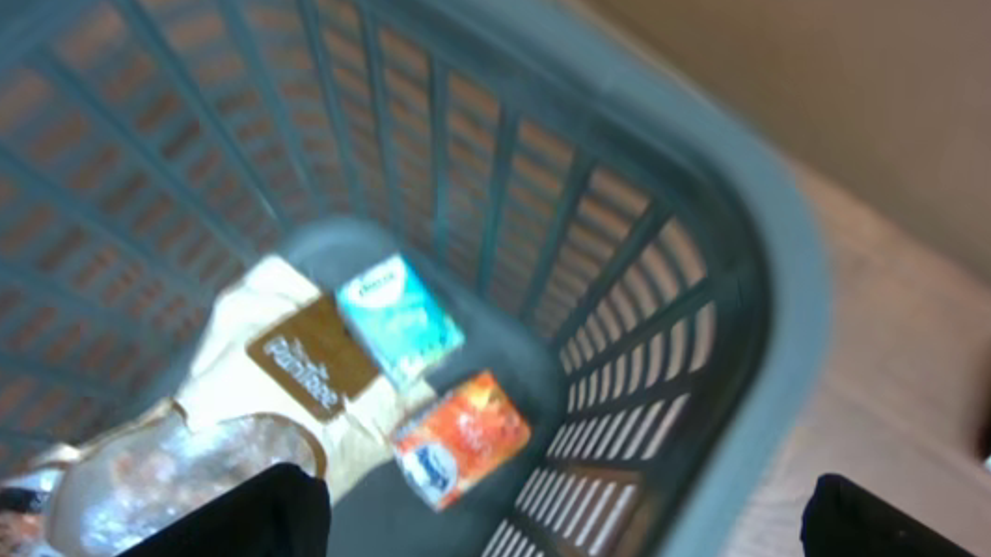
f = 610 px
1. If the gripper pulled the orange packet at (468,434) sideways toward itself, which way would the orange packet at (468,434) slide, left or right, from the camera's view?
right
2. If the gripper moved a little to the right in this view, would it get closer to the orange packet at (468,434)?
no
